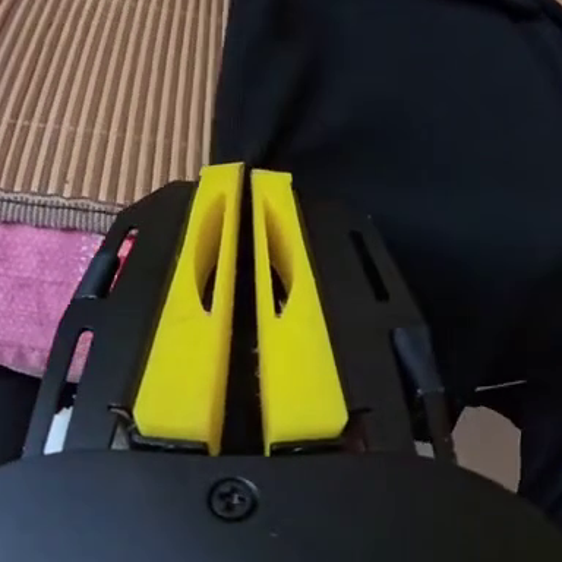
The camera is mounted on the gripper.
The distance between the lens and the surface at x=346, y=37 is 287 mm.
The distance from the surface at x=457, y=59 to the surface at x=76, y=13 is 333 mm.
Looking through the camera, the surface at x=117, y=395 is about 68 mm away.
Measured from the camera, the surface at x=376, y=51 sits behind the surface at x=335, y=545 by 243 mm.
